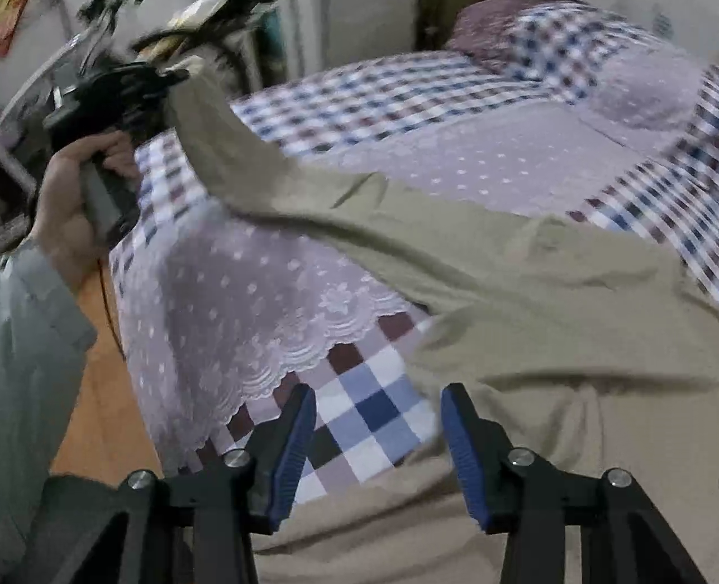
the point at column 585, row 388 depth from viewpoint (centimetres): 22.2
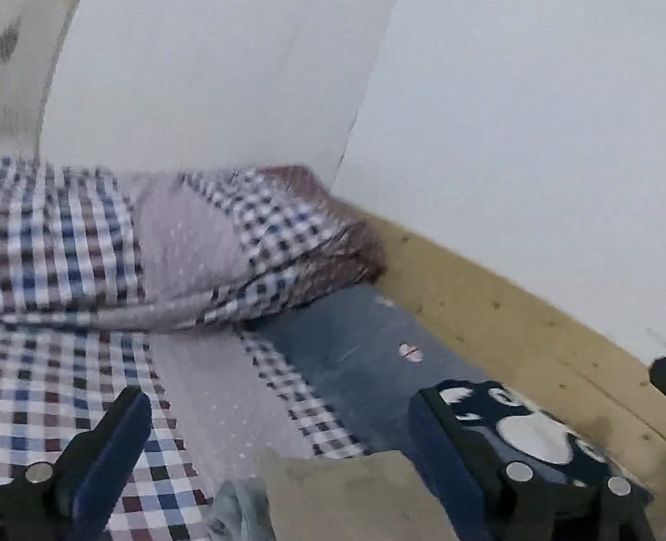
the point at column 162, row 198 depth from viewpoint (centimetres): 81.6
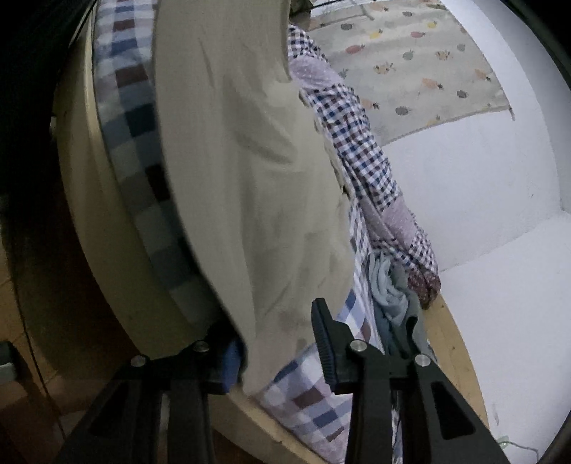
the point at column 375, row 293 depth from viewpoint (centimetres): 41.4
